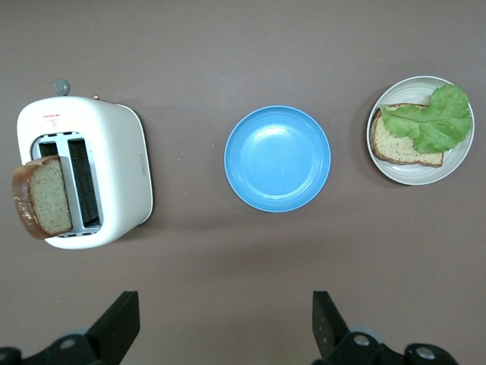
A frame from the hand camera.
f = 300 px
Ignoring perspective, the bigger of the plate seen at 277,152 and the slice is the plate.
Since the slice won't move, the plate seen at 277,152 must go to the left in the image to meet it.
Compared with the plate seen at 277,152, the toaster sits to the left in the photo.
